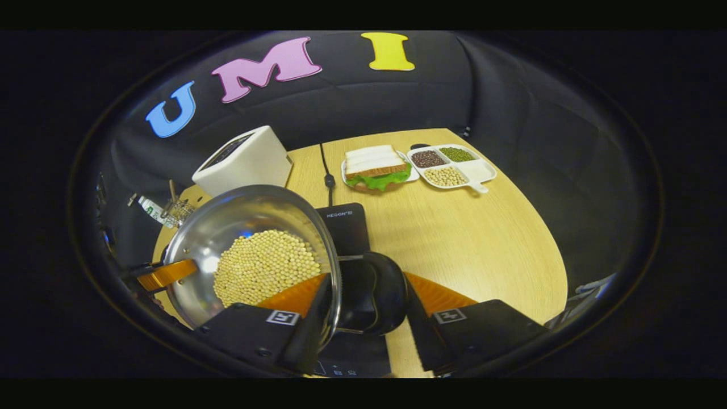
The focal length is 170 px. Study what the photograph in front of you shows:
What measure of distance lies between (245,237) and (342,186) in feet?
0.633

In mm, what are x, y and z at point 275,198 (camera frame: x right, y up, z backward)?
(-99, 25, -174)

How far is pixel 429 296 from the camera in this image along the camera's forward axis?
0.092 metres

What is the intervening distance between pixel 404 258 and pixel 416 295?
4.38 inches

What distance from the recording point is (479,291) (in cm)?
16.2

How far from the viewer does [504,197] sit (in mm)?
236

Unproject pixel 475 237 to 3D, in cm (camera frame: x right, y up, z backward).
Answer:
(16.3, -3.1, -20.9)

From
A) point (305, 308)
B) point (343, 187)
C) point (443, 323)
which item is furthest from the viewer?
point (343, 187)

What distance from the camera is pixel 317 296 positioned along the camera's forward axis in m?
0.096

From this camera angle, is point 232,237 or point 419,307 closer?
point 419,307

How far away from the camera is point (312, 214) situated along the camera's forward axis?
0.475ft

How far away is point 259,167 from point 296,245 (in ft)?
0.581

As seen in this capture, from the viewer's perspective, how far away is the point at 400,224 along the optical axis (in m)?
0.238

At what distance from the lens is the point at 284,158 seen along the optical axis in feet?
1.096

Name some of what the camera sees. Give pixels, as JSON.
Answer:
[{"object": "black induction cooktop", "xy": [344, 227]}]

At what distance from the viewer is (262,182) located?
10.09 inches

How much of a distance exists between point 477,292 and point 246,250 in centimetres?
31.4

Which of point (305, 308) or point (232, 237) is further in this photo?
point (232, 237)
